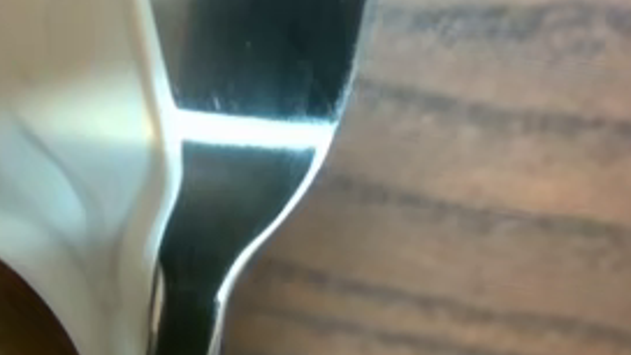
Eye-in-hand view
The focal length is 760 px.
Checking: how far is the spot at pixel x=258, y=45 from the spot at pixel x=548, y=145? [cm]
3.7 cm.
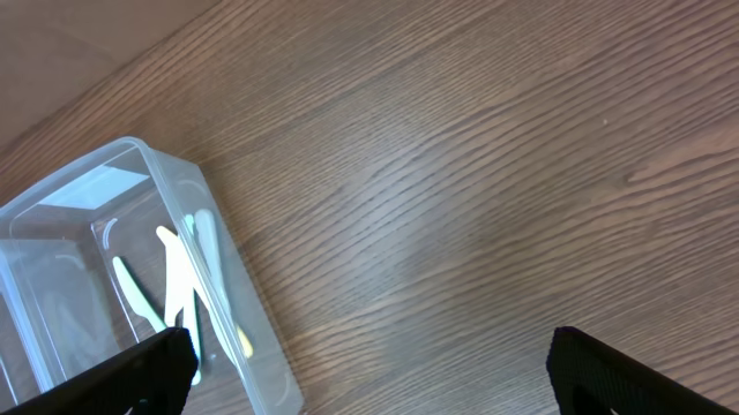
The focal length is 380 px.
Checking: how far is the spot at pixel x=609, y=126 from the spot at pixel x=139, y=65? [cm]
51.7 cm.
